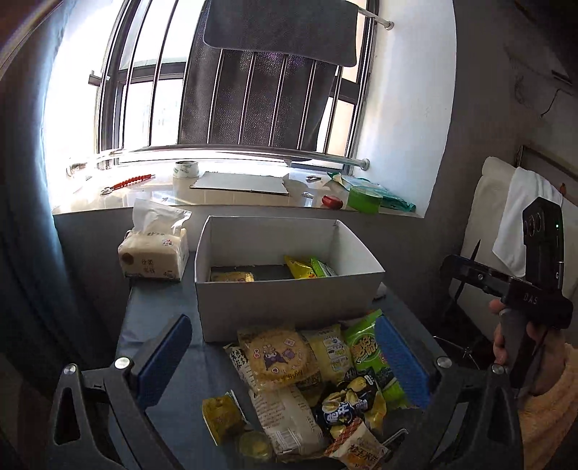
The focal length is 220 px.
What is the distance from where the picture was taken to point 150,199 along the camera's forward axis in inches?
18.15

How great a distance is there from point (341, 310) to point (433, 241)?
2.281ft

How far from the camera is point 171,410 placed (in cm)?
19.6

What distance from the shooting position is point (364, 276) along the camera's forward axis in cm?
31.9

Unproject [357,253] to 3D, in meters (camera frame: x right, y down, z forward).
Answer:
(0.141, 0.007, 0.419)

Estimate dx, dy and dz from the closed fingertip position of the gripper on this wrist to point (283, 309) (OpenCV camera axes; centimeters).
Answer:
(-0.2, 4.7, 16.9)

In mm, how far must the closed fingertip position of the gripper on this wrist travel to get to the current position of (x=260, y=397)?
154

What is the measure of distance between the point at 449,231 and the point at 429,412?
993 mm

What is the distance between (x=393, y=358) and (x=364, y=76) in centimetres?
123.2

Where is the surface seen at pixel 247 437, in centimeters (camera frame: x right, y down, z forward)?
(-4.0, 19.9, 17.1)

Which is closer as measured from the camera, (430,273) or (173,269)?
(173,269)

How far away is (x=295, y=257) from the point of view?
51.1 cm

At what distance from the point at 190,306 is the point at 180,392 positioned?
164mm

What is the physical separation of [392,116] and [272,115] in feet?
1.73

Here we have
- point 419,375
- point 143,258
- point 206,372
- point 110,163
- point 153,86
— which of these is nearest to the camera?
point 419,375

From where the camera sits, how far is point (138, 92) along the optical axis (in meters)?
0.57

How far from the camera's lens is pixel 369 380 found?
9.05 inches

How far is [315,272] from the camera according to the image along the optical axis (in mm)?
451

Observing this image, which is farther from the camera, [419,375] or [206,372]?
[206,372]

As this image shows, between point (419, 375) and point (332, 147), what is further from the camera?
point (332, 147)

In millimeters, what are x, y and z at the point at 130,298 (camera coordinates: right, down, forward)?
(-294, 92, 341)

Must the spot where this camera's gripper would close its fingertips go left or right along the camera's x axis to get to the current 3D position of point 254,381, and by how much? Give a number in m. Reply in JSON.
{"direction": "left", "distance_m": 0.035}

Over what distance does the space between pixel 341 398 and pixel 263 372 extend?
0.10 meters

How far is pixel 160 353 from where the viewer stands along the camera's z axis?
0.07 metres

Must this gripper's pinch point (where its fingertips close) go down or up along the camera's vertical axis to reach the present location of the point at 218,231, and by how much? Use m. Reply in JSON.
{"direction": "up", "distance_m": 0.071}

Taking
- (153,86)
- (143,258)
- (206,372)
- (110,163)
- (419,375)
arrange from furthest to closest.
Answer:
(110,163) > (153,86) > (143,258) > (206,372) > (419,375)

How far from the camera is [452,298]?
30.18 inches
